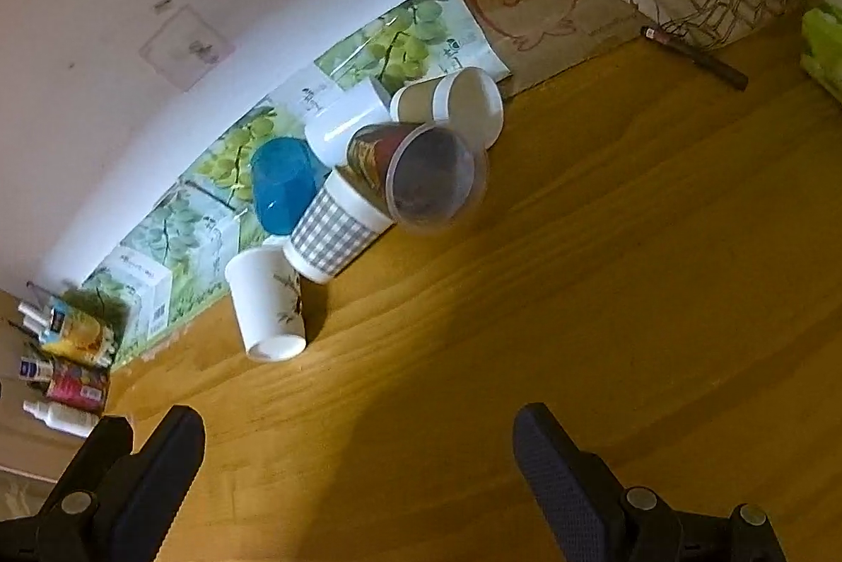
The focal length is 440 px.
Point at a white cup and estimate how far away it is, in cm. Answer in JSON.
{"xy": [261, 277], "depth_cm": 36.1}
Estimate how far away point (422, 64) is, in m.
0.393
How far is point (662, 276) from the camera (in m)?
0.222
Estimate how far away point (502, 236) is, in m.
0.305
